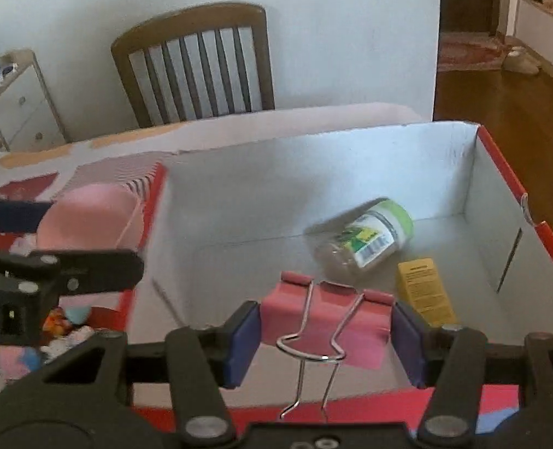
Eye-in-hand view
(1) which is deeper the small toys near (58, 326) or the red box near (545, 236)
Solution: the small toys
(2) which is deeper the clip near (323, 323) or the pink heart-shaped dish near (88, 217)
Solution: the pink heart-shaped dish
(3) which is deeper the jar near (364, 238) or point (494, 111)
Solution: point (494, 111)
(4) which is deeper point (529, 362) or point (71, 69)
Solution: point (71, 69)
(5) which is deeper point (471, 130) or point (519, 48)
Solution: point (519, 48)
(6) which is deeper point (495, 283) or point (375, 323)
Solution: point (495, 283)
